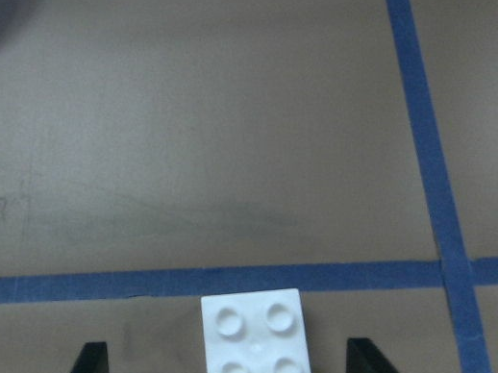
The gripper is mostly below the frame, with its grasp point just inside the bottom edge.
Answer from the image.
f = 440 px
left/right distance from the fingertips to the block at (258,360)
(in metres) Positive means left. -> -0.008
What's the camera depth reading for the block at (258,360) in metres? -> 0.139
